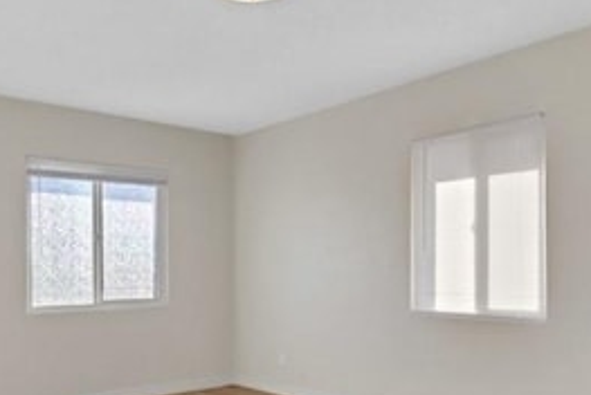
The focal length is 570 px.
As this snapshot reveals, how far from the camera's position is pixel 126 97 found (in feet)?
14.9

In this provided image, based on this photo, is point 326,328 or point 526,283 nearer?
point 526,283

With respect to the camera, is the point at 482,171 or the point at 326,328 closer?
the point at 482,171

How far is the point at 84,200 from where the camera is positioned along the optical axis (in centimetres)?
480

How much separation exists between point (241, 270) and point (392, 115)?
2.16 metres

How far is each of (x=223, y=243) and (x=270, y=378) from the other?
144 centimetres

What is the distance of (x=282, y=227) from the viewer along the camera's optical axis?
17.9ft

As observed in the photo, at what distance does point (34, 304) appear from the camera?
4.32 metres

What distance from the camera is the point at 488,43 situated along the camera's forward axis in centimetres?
392

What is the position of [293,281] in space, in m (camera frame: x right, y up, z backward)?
(-0.06, -0.80, -5.29)

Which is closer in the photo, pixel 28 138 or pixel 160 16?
pixel 160 16

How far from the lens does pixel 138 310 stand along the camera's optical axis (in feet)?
16.4

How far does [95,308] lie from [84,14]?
2573mm

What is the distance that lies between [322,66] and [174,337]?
2.81 meters

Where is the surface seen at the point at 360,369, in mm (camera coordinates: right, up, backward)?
(497, -1410, -4632)

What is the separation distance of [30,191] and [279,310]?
2.48 meters

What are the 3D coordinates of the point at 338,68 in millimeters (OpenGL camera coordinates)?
(245, 851, -4183)

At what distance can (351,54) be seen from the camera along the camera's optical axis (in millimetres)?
3941

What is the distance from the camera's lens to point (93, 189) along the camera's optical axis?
486 centimetres

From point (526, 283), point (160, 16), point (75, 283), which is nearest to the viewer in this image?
point (160, 16)

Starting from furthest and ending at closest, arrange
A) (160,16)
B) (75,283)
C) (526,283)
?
(75,283), (526,283), (160,16)

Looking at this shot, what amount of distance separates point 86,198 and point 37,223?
51 cm

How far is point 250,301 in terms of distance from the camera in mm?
5654
